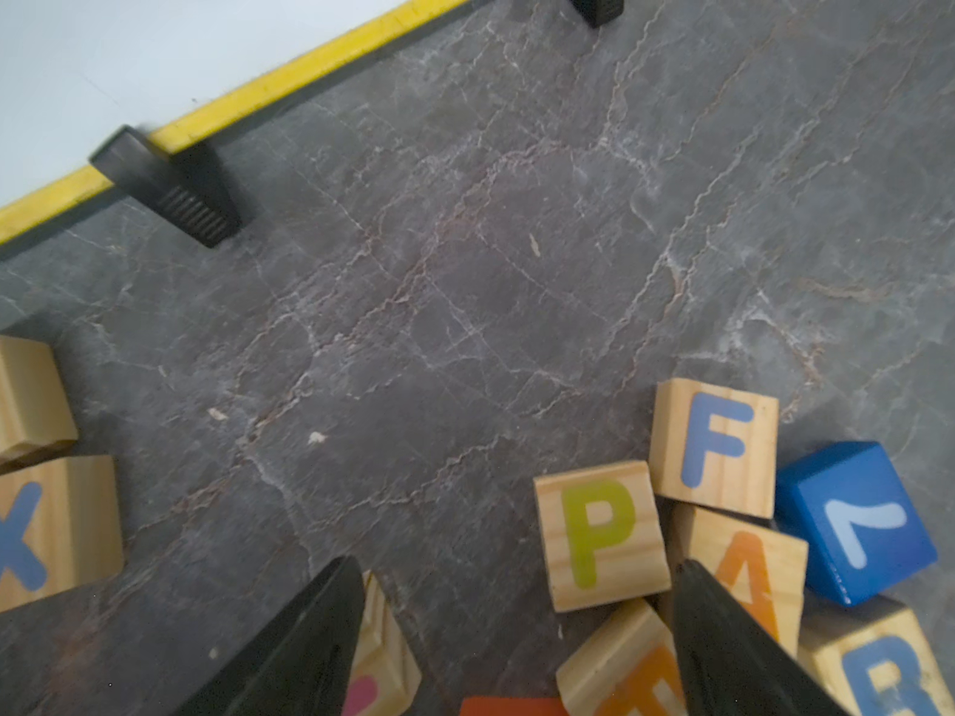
Input: do i go right to grab the partly hidden orange letter at column 622, row 678?
a) No
b) Yes
Output: b)
Input: What's the camera's distance to the partly hidden orange letter at column 622, row 678?
a) 208 mm
b) 98 mm
c) 439 mm
d) 47 mm
Output: b)
